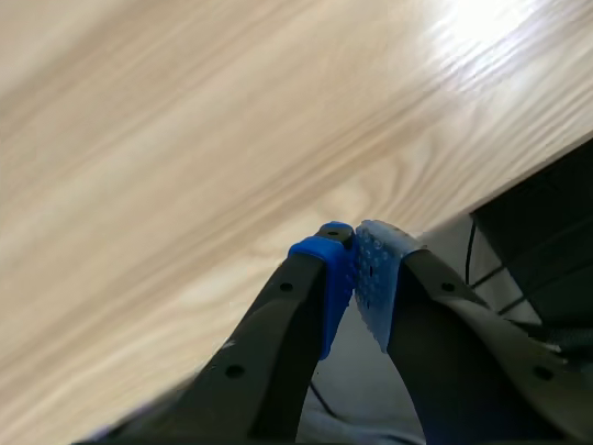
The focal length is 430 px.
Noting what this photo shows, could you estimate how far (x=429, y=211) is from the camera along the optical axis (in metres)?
0.171

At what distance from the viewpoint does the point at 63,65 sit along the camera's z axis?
0.824ft

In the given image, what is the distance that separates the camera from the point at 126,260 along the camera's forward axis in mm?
214

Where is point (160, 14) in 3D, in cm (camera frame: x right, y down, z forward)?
(-7.2, -11.1, 23.4)

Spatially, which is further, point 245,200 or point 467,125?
point 245,200

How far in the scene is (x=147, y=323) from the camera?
0.670 feet

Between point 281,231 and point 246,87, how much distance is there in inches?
2.87

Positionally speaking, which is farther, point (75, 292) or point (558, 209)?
point (558, 209)

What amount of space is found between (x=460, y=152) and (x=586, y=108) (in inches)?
1.92

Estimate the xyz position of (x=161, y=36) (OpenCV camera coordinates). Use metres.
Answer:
(-0.071, -0.098, 0.231)

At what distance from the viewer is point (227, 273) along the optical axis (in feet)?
0.640

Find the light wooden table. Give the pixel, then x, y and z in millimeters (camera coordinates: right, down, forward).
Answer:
[186, 117], at (-54, -52, 217)

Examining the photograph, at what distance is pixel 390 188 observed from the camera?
17.7cm

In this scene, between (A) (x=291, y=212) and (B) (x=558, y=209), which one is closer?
(A) (x=291, y=212)

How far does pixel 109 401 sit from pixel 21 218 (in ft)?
0.368

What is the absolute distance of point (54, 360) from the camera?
218 millimetres

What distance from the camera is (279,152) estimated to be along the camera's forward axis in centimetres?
19.6

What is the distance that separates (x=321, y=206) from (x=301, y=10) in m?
0.096
